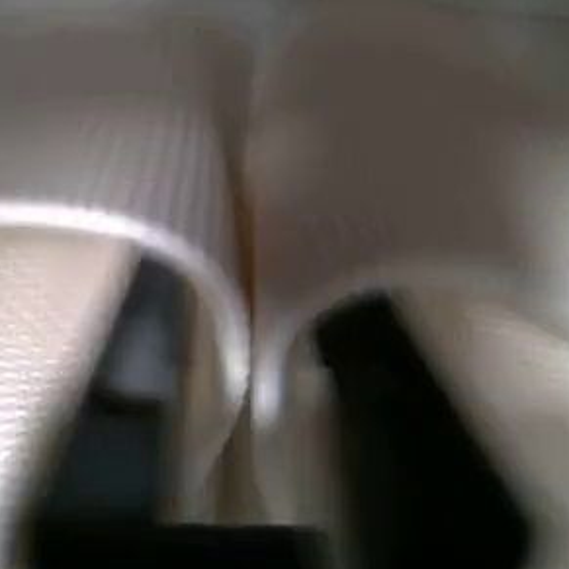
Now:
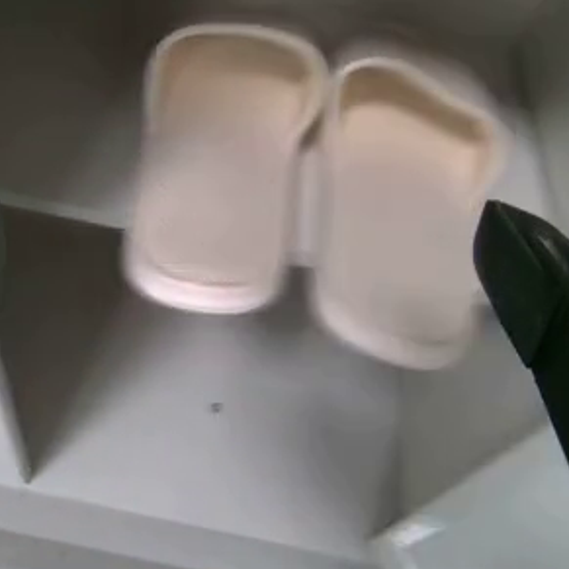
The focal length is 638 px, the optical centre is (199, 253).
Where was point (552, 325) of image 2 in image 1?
on the gripper
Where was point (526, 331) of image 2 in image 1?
on the gripper
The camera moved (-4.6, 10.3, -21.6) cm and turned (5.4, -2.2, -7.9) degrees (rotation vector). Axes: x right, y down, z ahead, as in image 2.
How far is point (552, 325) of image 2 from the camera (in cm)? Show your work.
Same point in image 1: it moves with the camera, so can't triangulate
Estimated depth ~ 10.0 cm
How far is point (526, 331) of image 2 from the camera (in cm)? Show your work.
Same point in image 1: it moves with the camera, so can't triangulate
Estimated depth ~ 10.7 cm
